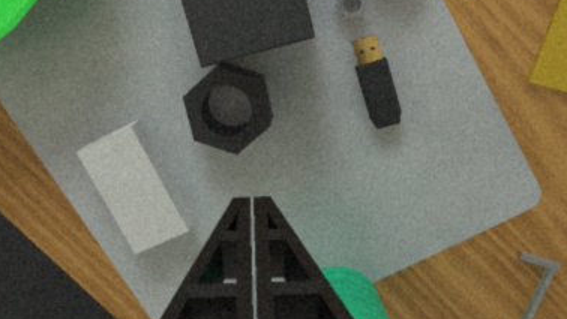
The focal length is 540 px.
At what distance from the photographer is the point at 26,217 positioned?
30.3 centimetres

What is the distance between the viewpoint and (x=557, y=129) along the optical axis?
0.276 meters

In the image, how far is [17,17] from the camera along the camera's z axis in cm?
22.5

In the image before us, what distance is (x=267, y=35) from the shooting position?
219 millimetres

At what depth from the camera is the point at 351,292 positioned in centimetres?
27.2

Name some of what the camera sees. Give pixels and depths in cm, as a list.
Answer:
- USB stick (377, 83): 26.3 cm
- nut (219, 131): 26.8 cm
- block (137, 186): 27.6 cm

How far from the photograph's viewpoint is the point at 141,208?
0.917ft

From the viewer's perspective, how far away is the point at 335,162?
0.285 m

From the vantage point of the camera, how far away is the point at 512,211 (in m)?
0.289
